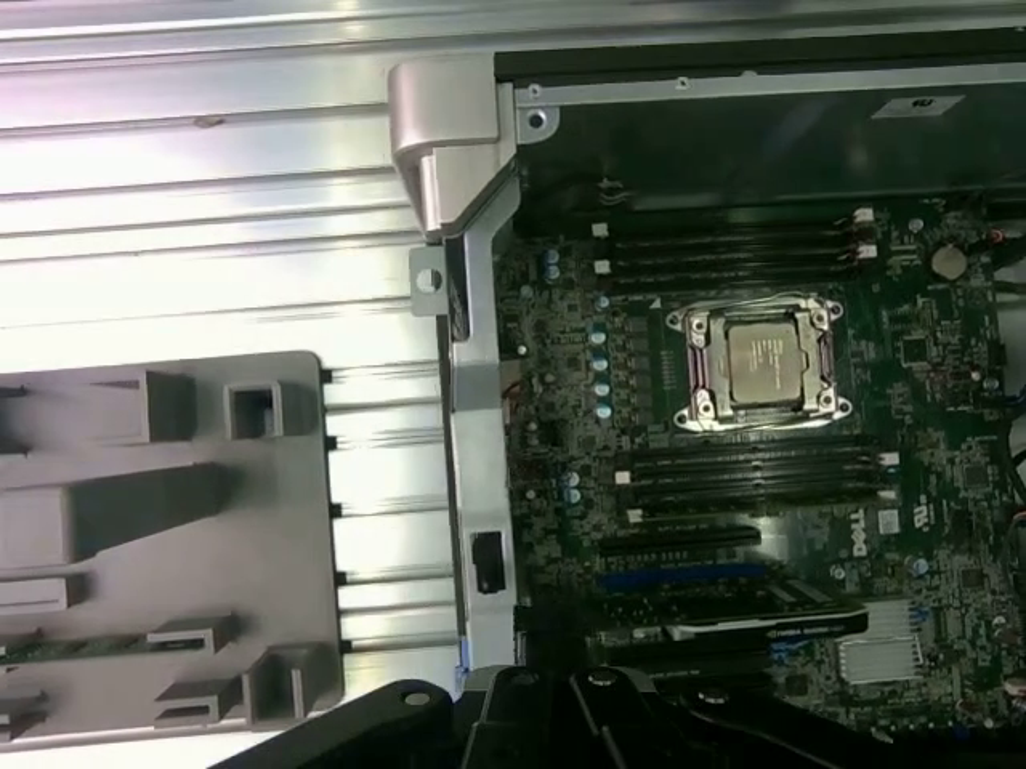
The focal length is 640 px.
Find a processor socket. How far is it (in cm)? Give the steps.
Location: (760, 353)
Opposite edges: (690, 369), (832, 358)
Size in the image = √((832 - 690)² + (369 - 358)²) = 142 px
True size ≈ 8.1 cm
Depth = focal length × true size / size in the image = 640 × 8.1 / 142 = 36.5 cm
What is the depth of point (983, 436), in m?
0.361
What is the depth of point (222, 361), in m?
0.367
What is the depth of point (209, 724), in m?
0.364
